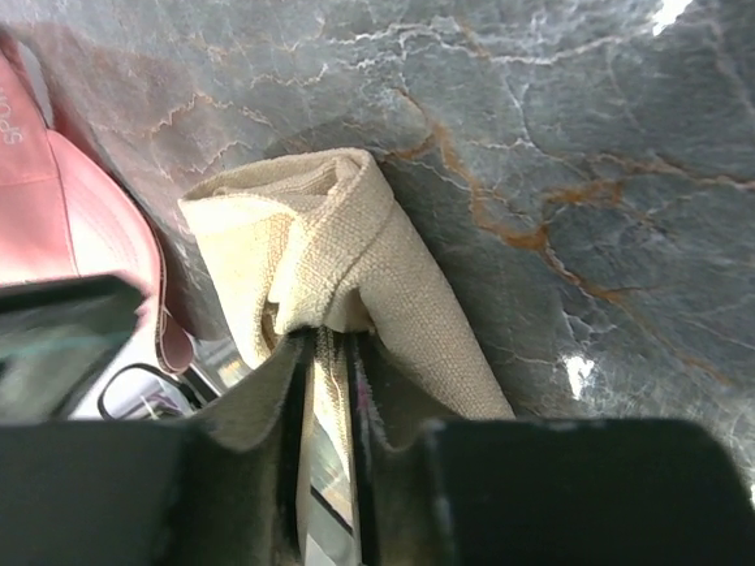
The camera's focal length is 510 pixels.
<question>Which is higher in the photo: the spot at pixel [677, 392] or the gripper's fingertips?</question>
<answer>the gripper's fingertips</answer>
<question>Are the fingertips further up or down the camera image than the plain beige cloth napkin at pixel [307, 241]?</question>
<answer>down</answer>
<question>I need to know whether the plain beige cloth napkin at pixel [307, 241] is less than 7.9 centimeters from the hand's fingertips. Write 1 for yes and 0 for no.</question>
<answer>1</answer>
